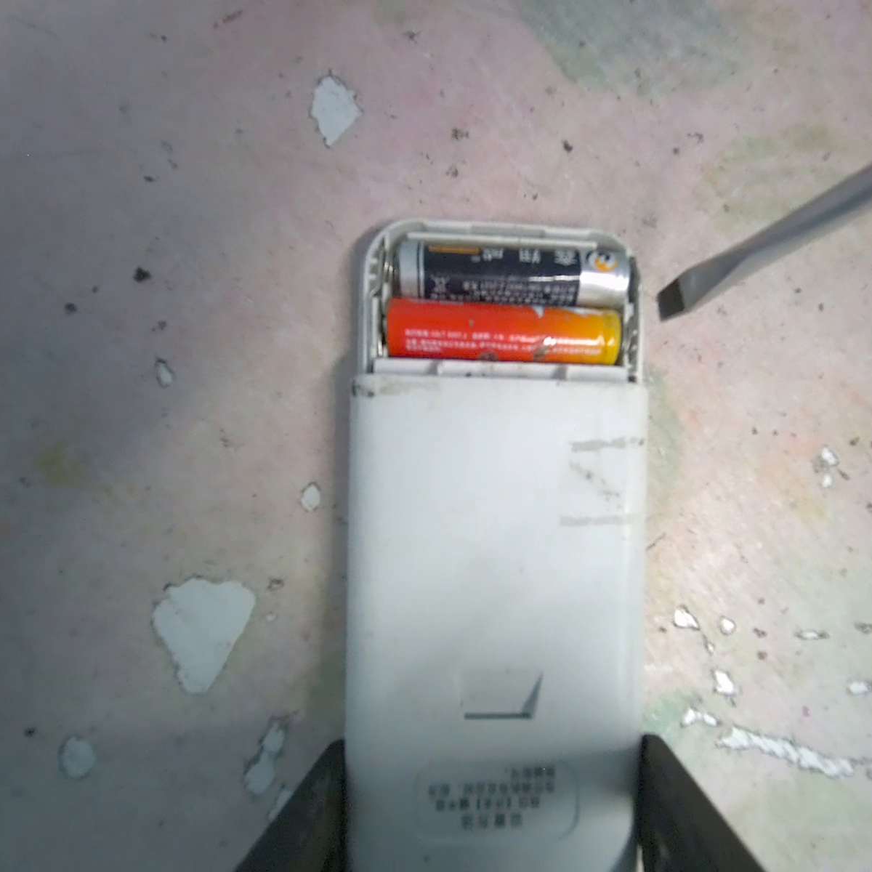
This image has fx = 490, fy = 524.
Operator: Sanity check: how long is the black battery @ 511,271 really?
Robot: It comes to about 48 millimeters.
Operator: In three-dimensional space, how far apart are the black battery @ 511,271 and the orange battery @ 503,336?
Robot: About 14 millimeters apart.
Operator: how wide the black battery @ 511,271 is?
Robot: Somewhere near 10 millimeters.
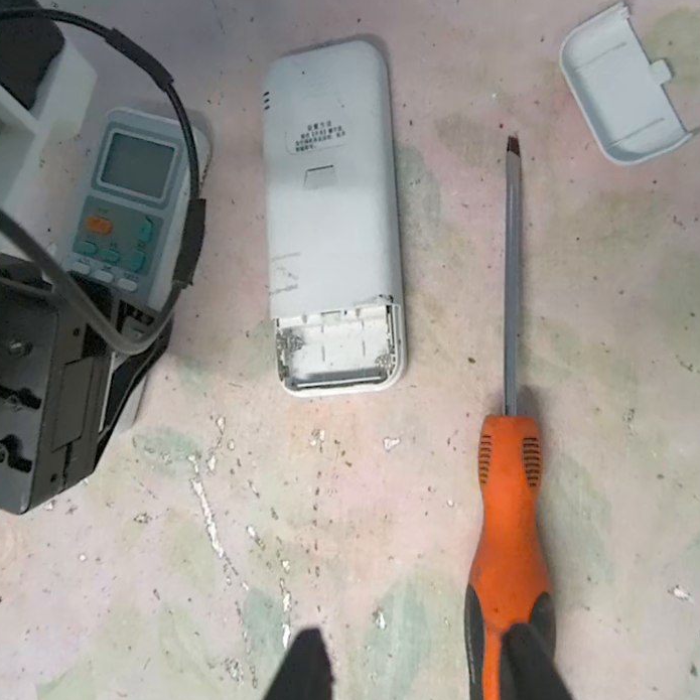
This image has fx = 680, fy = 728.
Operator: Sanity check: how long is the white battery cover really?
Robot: It comes to about 57 millimeters.
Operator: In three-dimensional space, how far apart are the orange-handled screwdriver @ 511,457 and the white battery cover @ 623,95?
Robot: About 134 millimeters apart.
